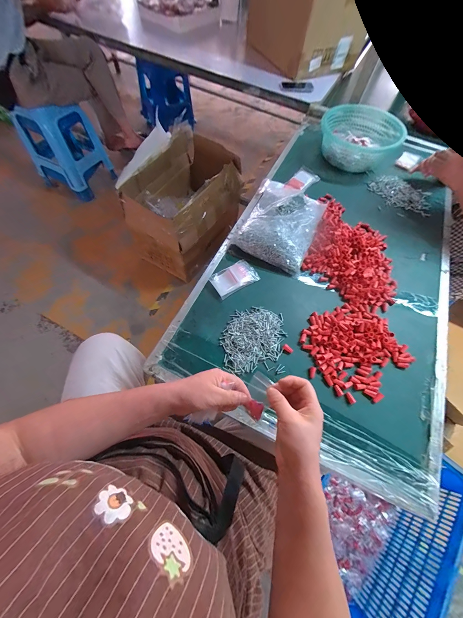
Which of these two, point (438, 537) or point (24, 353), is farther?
point (24, 353)

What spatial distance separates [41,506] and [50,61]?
1873 millimetres

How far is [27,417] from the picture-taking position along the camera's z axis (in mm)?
304

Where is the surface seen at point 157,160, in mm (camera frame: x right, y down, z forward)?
(-397, -799, 1246)

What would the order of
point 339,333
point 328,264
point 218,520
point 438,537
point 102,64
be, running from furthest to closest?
point 102,64, point 438,537, point 328,264, point 339,333, point 218,520

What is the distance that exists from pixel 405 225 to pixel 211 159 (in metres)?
1.218

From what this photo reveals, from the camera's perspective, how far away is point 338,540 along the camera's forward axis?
2.943 ft

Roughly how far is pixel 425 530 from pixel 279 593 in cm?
94.5

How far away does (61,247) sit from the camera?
145.4 centimetres

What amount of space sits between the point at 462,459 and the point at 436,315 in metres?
1.142

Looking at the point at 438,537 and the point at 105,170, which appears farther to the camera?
the point at 105,170

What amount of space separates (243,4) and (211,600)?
2376 millimetres

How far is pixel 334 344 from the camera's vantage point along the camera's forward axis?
1.691 feet

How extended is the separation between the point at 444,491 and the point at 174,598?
1.125 metres

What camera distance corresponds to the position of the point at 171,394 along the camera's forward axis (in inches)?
13.15

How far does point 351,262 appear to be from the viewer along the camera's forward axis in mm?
611

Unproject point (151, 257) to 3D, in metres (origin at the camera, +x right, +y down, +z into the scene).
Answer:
(-0.495, -0.318, 1.425)

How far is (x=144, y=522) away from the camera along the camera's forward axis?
8.00 inches

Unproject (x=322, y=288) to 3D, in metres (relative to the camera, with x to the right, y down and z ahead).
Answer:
(0.242, -0.054, 0.612)

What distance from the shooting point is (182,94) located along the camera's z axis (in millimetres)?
1975

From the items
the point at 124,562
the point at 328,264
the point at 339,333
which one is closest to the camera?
the point at 124,562

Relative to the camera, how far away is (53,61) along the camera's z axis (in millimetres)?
1168

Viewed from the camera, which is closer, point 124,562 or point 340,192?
point 124,562
